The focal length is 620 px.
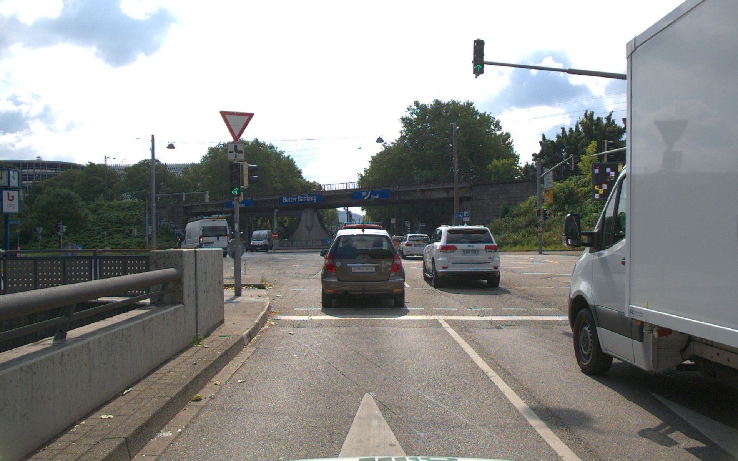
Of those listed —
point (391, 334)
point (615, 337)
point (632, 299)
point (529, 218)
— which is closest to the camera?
point (632, 299)

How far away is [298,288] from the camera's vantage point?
1670 centimetres

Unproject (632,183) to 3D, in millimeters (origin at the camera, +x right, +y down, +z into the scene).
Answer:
(2249, -357, 5428)

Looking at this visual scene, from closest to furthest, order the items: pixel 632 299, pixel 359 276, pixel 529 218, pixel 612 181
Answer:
pixel 632 299 → pixel 612 181 → pixel 359 276 → pixel 529 218

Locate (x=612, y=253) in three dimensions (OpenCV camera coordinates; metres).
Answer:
(2.21, 0.24, 5.79)

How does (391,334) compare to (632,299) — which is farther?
(391,334)

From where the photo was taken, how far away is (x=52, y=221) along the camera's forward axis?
79.7 m

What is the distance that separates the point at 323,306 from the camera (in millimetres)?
12241

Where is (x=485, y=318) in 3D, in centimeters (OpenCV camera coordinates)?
(193, 153, 1085)

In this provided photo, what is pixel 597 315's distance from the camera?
6591mm

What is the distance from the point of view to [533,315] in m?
11.2

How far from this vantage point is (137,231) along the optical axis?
2798 inches

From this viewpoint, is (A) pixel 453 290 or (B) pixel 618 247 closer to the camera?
(B) pixel 618 247

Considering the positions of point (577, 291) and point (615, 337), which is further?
point (577, 291)

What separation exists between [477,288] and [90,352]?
12781 millimetres

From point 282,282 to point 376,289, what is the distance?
6108 mm

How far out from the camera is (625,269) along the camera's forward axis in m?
5.56

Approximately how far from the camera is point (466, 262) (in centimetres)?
1779

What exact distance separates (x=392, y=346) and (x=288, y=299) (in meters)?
5.91

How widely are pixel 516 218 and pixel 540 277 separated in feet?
116

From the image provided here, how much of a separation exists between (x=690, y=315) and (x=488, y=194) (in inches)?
2312

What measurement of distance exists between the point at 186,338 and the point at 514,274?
16017 millimetres

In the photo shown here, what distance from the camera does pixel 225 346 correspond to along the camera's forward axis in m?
7.17
